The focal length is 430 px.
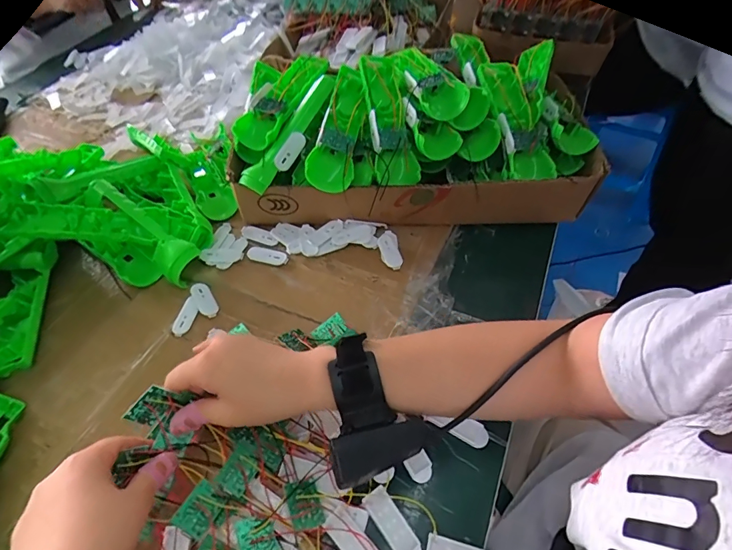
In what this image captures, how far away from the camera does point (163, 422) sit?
33.5 cm

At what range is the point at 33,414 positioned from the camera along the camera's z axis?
411 millimetres

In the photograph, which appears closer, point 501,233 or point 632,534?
point 632,534

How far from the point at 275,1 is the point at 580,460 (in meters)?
0.959

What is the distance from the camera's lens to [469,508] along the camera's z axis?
1.141ft

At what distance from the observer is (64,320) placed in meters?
0.478

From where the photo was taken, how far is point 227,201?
22.08 inches

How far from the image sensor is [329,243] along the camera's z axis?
0.505 metres

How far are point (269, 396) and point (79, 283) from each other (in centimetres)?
34.0

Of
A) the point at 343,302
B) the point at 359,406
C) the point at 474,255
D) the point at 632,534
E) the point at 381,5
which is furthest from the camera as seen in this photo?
the point at 381,5

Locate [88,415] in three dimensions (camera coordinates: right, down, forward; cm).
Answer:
(-26.0, 13.1, 40.4)

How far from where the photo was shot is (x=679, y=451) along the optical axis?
215 millimetres

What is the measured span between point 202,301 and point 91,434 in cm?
15.7

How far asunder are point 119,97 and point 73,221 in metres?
0.418

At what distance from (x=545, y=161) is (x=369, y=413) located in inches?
13.93

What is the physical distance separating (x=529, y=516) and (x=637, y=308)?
242 millimetres

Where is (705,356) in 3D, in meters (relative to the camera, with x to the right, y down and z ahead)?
(0.186, 0.045, 0.237)

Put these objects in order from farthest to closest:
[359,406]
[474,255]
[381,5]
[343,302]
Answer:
[381,5]
[474,255]
[343,302]
[359,406]

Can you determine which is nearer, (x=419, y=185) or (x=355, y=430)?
(x=355, y=430)

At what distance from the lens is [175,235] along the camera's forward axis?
19.68 inches

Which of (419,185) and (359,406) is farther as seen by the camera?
(419,185)

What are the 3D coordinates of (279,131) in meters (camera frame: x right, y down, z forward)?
(-0.098, -0.163, 0.490)

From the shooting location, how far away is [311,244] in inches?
19.77
